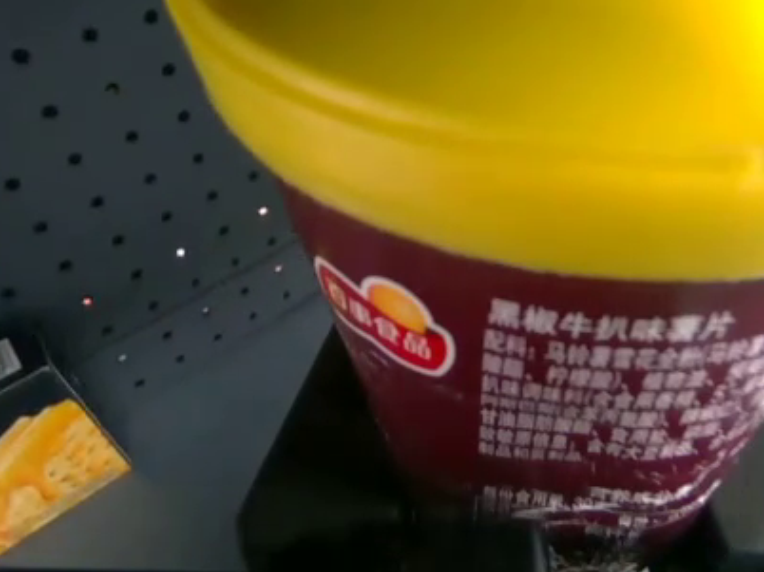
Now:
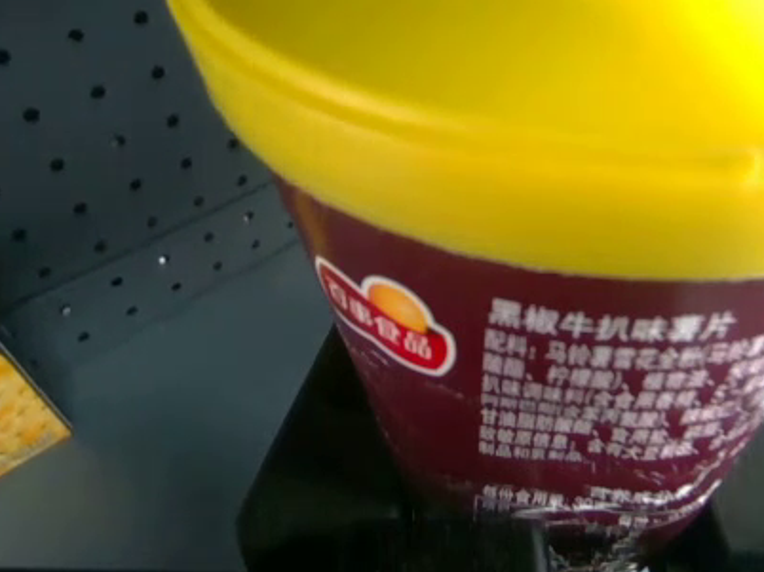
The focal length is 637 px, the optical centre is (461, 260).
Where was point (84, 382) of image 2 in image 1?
[141, 423]
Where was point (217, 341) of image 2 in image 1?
[255, 383]
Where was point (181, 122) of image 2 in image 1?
[219, 197]
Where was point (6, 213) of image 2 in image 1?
[77, 282]
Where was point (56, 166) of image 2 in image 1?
[116, 240]
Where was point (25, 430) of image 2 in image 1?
[93, 465]
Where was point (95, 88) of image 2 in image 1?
[148, 175]
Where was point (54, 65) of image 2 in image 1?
[115, 160]
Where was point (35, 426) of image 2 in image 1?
[101, 462]
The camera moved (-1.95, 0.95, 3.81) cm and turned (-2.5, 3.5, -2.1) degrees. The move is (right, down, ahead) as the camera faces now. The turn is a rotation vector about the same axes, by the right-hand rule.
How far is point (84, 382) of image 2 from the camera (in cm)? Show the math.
Match in image 1: (141, 423)
Lens distortion: small
Corrected for the turn = (141, 423) rotated by (2.5, -3.5, 2.1) degrees = (89, 386)
Disparity in x = 89 - 84 = 5 px, too small to triangulate
Depth by eye ≈ 31.9 cm
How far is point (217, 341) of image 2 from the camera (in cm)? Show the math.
Match in image 1: (255, 383)
Lens distortion: small
Corrected for the turn = (255, 383) rotated by (2.5, -3.5, 2.1) degrees = (209, 348)
Disparity in x = 209 - 217 = -8 px, too small to triangulate
Depth by eye ≈ 34.3 cm
